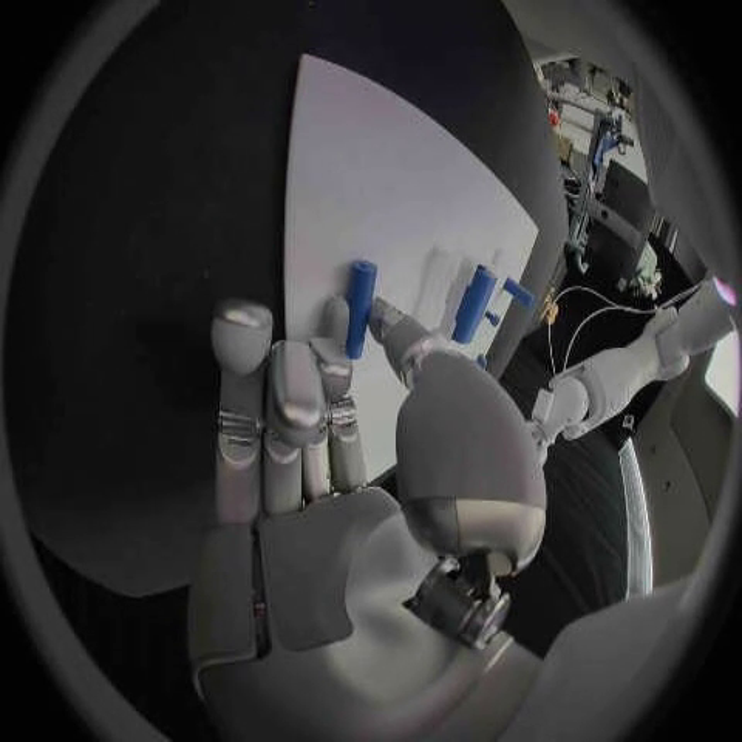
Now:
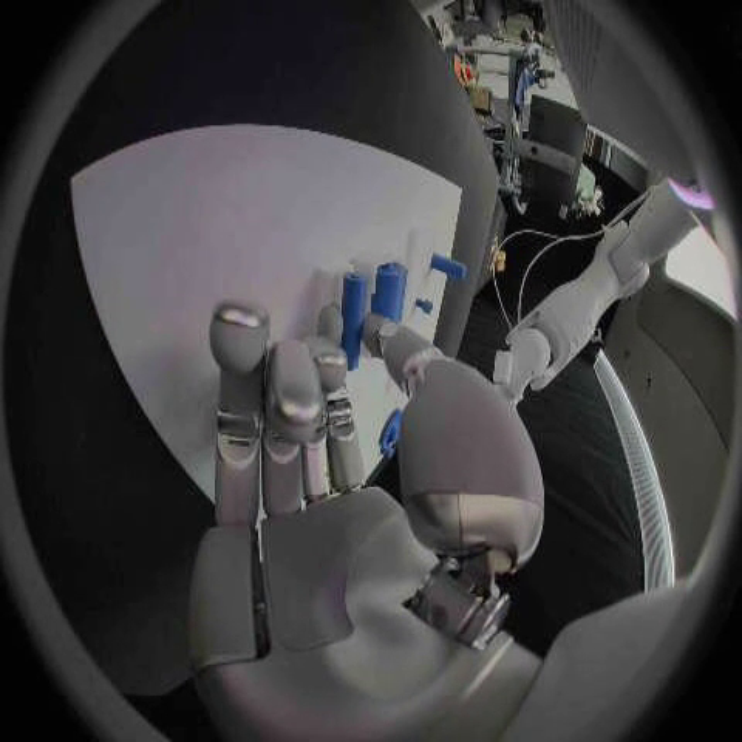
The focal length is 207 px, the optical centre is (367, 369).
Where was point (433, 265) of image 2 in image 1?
[506, 286]
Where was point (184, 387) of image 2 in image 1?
[320, 281]
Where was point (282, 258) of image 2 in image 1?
[418, 222]
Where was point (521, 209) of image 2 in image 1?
[583, 268]
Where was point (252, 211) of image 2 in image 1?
[412, 175]
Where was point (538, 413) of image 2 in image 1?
[560, 480]
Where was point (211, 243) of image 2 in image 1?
[381, 181]
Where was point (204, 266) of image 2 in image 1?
[371, 195]
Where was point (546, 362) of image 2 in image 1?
[582, 414]
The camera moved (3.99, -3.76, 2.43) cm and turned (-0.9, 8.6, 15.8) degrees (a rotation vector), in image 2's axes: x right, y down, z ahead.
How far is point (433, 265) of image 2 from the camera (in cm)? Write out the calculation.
Match in image 1: (506, 286)
Lens distortion: too large to triangulate
Estimated depth ≈ 24.7 cm
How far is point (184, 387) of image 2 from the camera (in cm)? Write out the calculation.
Match in image 1: (320, 281)
Lens distortion: too large to triangulate
Estimated depth ≈ 8.0 cm
